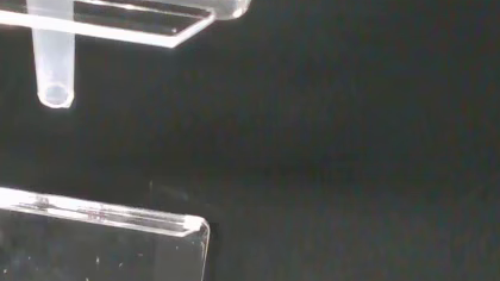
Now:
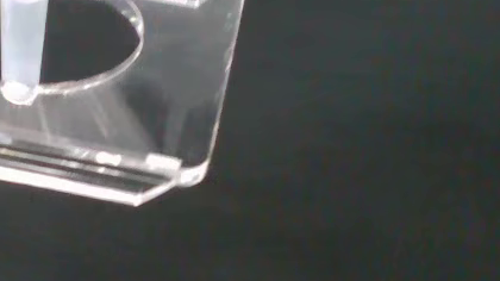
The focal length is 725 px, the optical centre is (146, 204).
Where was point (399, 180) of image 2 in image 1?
[436, 48]
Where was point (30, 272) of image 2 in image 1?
[52, 161]
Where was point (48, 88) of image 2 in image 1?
out of view
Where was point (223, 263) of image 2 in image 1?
[251, 144]
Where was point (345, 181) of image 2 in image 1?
[378, 53]
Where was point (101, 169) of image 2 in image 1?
[130, 6]
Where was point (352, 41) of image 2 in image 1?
out of view
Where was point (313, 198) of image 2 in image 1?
[345, 72]
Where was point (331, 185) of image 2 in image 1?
[363, 57]
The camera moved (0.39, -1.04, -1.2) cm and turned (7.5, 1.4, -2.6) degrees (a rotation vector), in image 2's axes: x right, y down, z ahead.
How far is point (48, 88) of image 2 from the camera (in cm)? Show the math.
In image 1: out of view, so can't triangulate
Depth by eye ≈ 14.6 cm
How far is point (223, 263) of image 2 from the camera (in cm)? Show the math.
In image 1: (251, 144)
Lens distortion: small
Without the rotation = (251, 144) rotated by (-7.5, -1.4, 2.6) degrees = (233, 243)
Disparity in y = 243 − 263 = -20 px
Pixels from centre = 243 − 204 = 39 px
Depth = (focal length × move down − pixels from centre × move ahead) ÷ disparity = (725 × (-1.04) − 39 × (-1.2)) ÷ (-20) = (-754 − (-46.8)) ÷ (-20) = -707.2 ÷ (-20) = 35.4 cm
